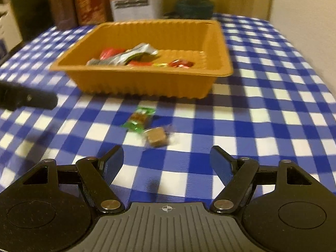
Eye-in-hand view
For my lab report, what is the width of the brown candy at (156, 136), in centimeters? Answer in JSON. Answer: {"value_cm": 2.6}
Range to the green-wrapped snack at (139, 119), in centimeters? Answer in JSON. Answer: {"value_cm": 24.3}
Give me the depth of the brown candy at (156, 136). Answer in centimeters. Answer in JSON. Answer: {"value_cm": 22.0}
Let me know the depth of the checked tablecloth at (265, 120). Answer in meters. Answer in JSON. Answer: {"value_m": 0.245}
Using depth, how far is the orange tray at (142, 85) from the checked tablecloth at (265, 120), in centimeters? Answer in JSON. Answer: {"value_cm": 18.4}
